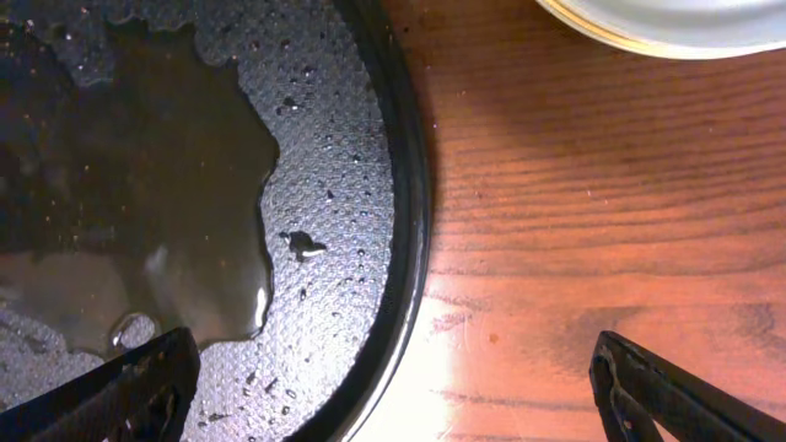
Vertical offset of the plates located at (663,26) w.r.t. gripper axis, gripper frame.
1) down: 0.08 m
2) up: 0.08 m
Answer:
2
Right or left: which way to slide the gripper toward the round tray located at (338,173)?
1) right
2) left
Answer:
2
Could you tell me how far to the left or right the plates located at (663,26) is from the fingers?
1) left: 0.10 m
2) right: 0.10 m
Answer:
2
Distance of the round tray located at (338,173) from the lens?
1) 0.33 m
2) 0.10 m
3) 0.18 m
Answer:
3
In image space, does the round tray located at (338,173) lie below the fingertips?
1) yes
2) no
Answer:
2
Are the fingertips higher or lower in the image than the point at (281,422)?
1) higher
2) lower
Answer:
1
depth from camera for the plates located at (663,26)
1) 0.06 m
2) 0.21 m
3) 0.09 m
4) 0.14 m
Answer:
4
